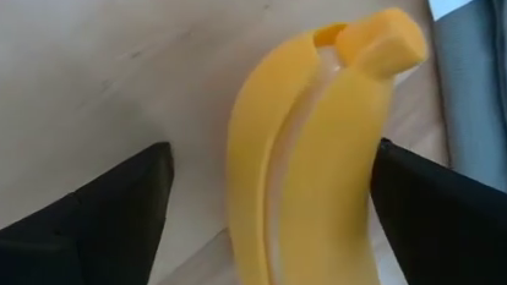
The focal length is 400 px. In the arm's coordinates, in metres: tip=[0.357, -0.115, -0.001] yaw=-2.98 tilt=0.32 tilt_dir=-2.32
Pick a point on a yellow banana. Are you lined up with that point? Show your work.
Yellow banana: pixel (314, 165)
Where the gripper would land: (264, 158)
Offset right in the picture: about 0.001 m
Offset up in the picture: about 0.007 m
Picture right, in the arm's axes = (cos(yaw), sin(yaw)) = (cos(-2.98), sin(-2.98)) = (-0.987, -0.161)
Picture up, in the arm's axes = (-sin(yaw), cos(yaw)) = (0.161, -0.987)
Move = offset right * picture right + offset up * picture up = 0.001 * (-0.987, -0.161) + 0.007 * (0.161, -0.987) = (0.000, -0.007) m
Target = tip + move = (0.357, -0.115) + (0.000, -0.007) = (0.357, -0.122) m
Length of the move = sqrt(0.000^2 + (-0.007)^2) = 0.007 m
Lined up (within 0.02 m)? 0.007 < 0.02, so yes
